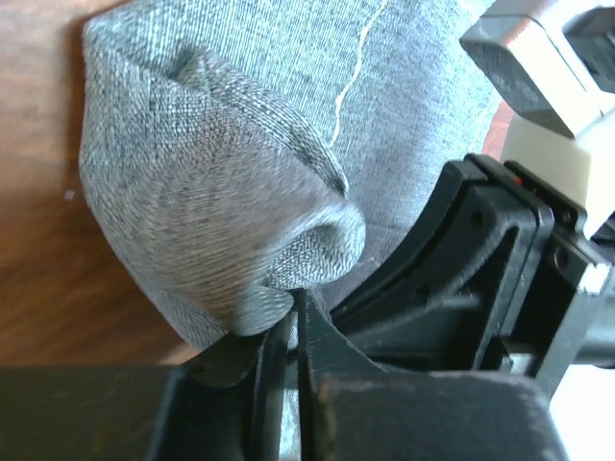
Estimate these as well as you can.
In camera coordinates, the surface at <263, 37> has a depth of 11 cm.
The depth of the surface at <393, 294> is 15 cm.
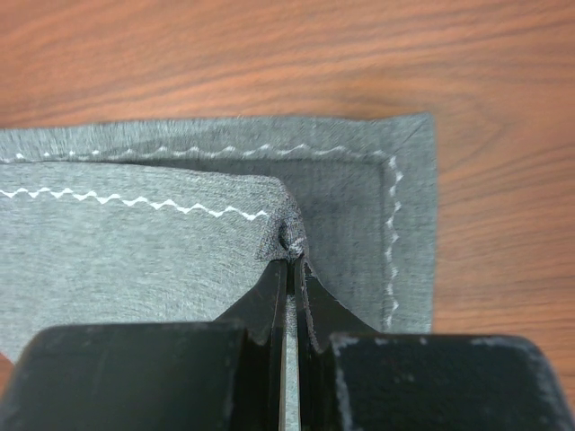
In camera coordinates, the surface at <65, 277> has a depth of 25 cm.
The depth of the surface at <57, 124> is 23 cm.
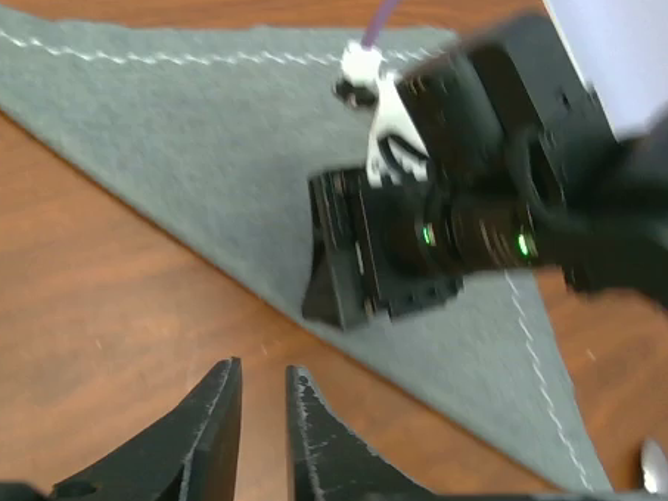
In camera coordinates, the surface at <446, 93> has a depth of 26 cm.
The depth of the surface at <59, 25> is 41 cm.
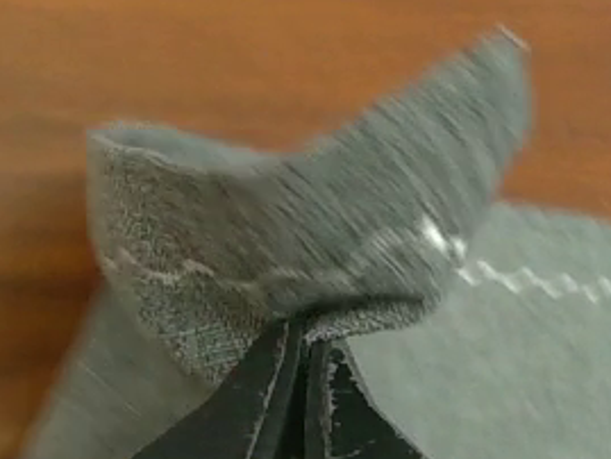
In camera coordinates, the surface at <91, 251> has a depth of 24 cm.
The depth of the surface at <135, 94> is 26 cm.
